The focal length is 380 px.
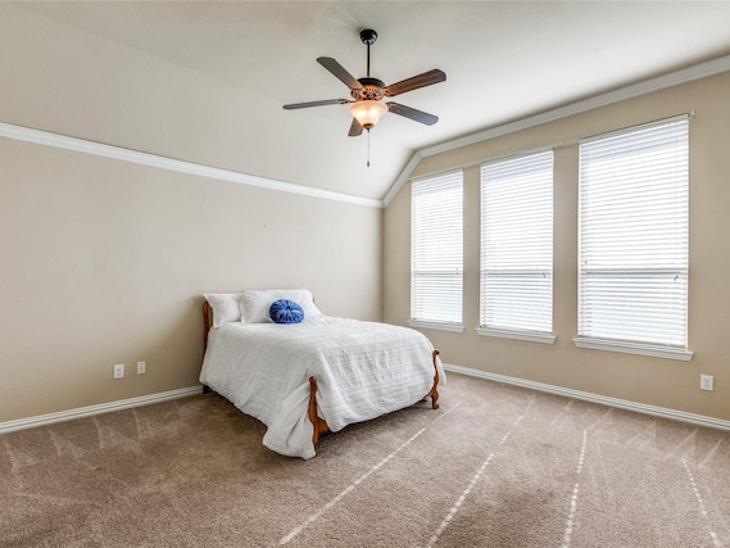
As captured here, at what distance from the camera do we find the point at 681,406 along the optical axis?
312 cm

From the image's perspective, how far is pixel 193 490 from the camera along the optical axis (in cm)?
212

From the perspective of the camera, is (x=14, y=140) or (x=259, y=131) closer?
(x=14, y=140)

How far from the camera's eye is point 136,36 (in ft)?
8.82

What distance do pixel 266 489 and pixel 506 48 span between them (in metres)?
3.32

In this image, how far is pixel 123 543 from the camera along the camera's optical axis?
171cm

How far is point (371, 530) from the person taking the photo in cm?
181

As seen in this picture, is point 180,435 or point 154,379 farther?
point 154,379

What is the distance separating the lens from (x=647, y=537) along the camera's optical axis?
1.76 metres

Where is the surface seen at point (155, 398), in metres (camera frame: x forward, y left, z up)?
(3.65, 1.98, -1.18)

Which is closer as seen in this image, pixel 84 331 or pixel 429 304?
pixel 84 331

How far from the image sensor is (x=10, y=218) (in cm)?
295

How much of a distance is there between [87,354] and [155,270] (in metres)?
0.90

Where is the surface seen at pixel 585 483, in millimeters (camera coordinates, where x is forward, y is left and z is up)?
(2213, -1278, -1210)

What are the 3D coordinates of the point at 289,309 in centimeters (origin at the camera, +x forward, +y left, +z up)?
(388, 76, -36)

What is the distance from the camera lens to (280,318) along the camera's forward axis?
3.79 m

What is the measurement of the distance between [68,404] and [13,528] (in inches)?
63.8

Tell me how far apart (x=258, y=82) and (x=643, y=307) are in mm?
3837

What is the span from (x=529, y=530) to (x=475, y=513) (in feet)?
0.83

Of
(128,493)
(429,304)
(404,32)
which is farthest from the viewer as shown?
(429,304)

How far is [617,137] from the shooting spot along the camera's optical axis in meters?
3.46

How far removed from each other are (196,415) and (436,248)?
10.8 ft

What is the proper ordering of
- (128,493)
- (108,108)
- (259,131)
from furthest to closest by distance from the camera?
1. (259,131)
2. (108,108)
3. (128,493)
